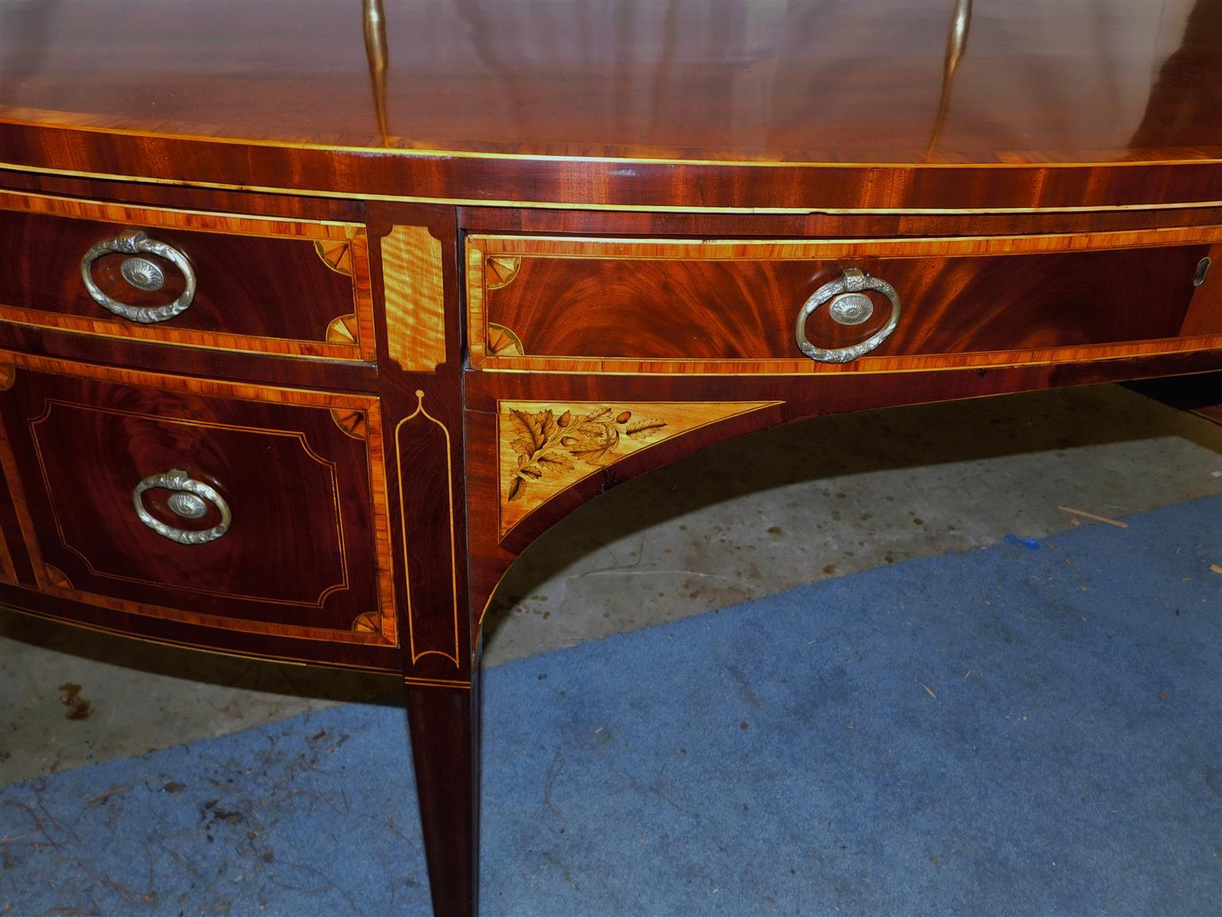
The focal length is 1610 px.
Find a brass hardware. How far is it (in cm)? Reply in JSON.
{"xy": [139, 275], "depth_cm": 108.8}
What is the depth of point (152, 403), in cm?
115.0
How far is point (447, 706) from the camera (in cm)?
127.5
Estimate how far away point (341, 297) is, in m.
1.08
